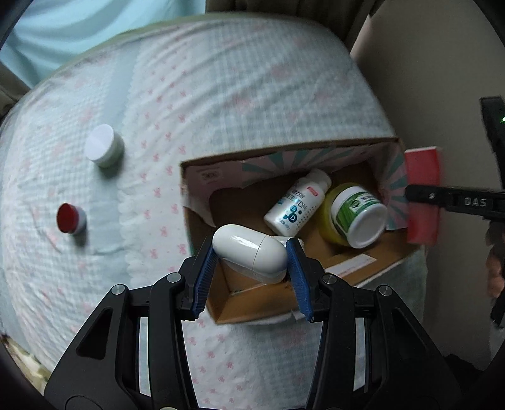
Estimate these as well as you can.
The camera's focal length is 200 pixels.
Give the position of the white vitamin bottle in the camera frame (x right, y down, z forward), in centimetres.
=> (6.1, 1.2, 24.5)
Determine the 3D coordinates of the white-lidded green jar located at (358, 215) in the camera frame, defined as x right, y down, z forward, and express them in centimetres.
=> (12.5, 2.6, 20.7)
